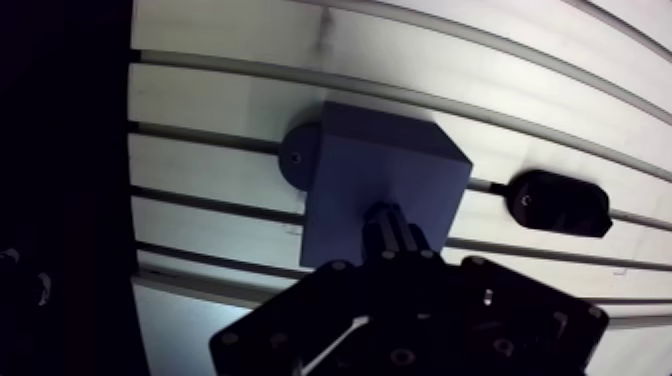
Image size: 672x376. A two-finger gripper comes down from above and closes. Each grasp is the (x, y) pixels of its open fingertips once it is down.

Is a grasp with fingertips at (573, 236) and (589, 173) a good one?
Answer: Yes

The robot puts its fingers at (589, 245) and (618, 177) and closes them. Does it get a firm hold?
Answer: No

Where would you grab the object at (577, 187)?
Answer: [[556, 233], [572, 173]]

